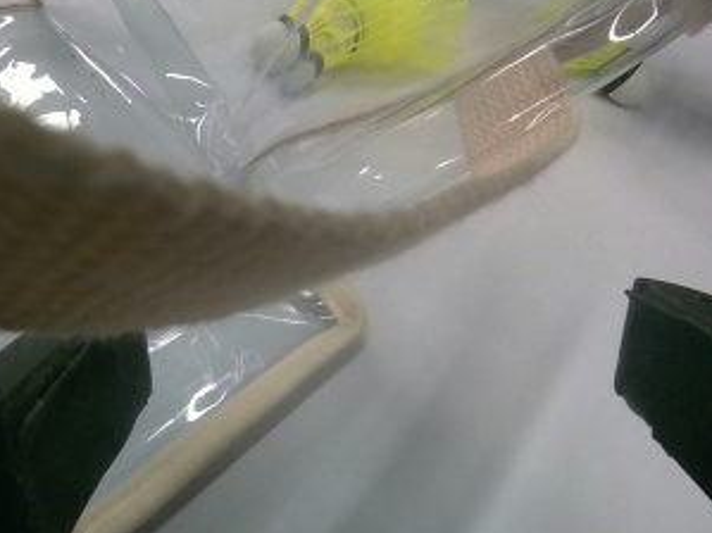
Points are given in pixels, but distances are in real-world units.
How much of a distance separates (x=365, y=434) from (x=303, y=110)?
163mm

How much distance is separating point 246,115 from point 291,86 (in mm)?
35

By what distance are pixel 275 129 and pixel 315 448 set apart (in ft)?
0.490

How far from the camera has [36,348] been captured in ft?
0.217

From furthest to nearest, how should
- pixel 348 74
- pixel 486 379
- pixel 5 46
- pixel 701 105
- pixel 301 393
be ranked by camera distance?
pixel 701 105 → pixel 348 74 → pixel 5 46 → pixel 486 379 → pixel 301 393

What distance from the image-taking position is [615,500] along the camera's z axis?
16.4cm

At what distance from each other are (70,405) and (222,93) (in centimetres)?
20.8

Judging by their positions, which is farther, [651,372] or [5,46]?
[5,46]

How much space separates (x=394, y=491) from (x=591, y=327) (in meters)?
0.112

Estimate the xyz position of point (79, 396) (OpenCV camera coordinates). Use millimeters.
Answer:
(-38, 18, 68)

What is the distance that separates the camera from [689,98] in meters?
0.385

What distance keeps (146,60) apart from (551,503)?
25.2 centimetres

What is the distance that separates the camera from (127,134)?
210mm

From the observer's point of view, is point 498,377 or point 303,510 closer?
point 303,510

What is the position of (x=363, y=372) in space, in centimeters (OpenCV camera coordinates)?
(0.2, 3.5, 16.8)

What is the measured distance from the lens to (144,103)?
8.84 inches

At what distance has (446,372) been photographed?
0.582 feet

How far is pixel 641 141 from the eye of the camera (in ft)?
1.060

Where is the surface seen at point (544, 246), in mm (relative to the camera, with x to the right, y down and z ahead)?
(84, -9, 234)

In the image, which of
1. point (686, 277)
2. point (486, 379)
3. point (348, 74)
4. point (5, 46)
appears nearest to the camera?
point (486, 379)

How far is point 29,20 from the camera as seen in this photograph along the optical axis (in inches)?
9.50

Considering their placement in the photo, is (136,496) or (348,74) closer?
(136,496)

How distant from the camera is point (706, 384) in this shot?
0.250 feet
